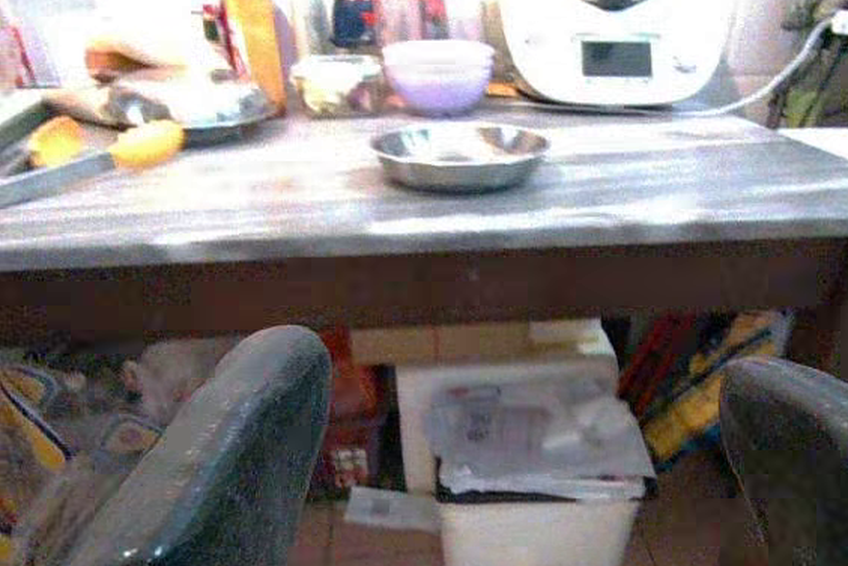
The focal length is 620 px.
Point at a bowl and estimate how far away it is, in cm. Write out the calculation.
Location: (487, 164)
Edges: (379, 157), (543, 157)
Apparent span = 543 − 379 = 164 px
Actual span ≈ 13.0 cm
Depth = focal length × actual span / apparent span = 620 × 13.0 / 164 = 49.1 cm
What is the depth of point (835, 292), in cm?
53.2
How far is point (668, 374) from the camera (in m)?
1.26
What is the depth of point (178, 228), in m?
0.43
